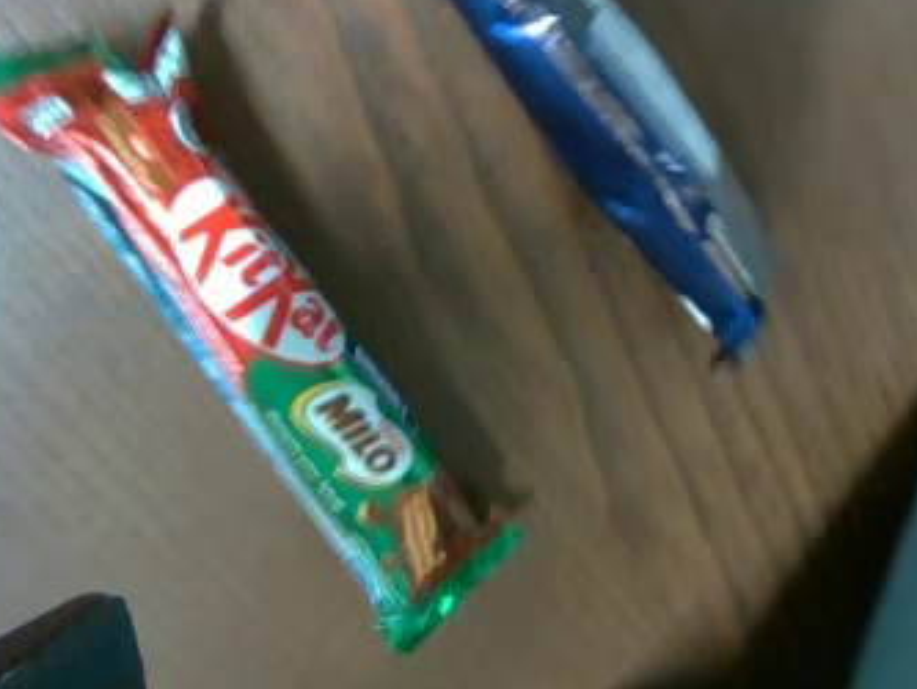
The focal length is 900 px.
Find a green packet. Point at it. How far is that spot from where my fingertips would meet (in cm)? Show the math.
Where the fingertips would meet: at (533, 647), depth ≈ 9.5 cm
Green packet: at (97, 108), depth ≈ 14.3 cm
Forward = object depth - fingertip depth = 14.3 - 9.5 = 4.8 cm
Right of the fingertips ≈ -7.0 cm
Down from the fingertips ≈ -6.9 cm
Total distance = √(forward² + right² + down²) = √(4.8² + (-7.0)² + (-6.9)²) = 10.9 cm
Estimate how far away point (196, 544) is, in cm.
19.1
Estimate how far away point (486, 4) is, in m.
0.165
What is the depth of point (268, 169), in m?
0.179
